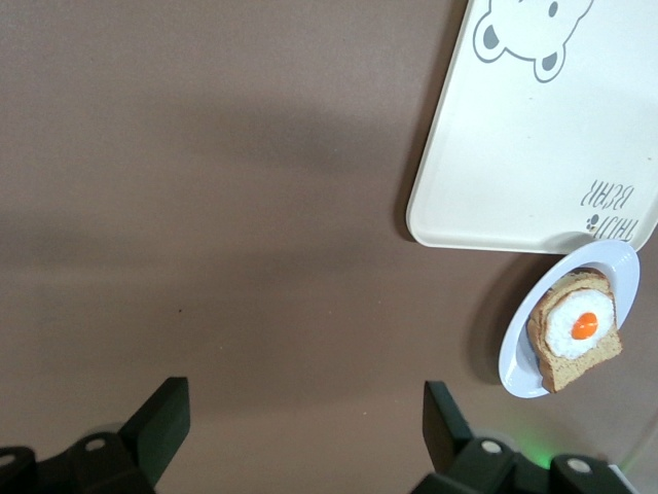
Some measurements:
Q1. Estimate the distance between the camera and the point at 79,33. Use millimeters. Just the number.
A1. 208

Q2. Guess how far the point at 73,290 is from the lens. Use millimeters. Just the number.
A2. 260

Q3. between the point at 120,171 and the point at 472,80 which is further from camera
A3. point at 472,80

